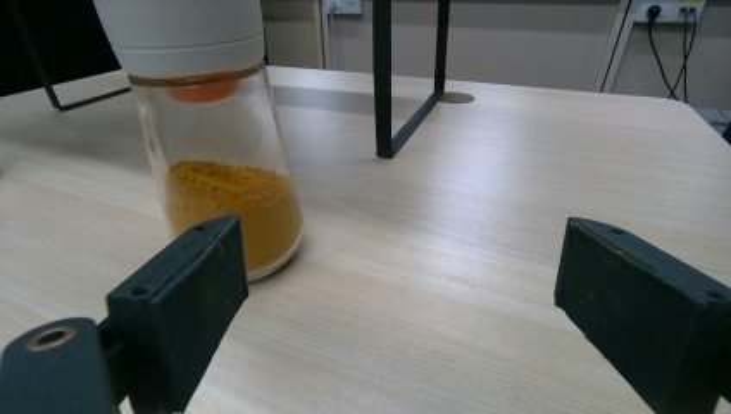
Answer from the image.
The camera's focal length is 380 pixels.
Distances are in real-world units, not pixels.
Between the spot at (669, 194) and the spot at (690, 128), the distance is 194mm.
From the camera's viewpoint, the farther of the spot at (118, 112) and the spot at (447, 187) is the spot at (118, 112).
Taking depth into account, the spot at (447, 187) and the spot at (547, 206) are 78mm apart.
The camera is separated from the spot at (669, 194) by 306mm.
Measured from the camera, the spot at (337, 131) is 428mm away.
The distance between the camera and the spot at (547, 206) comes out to 290mm.
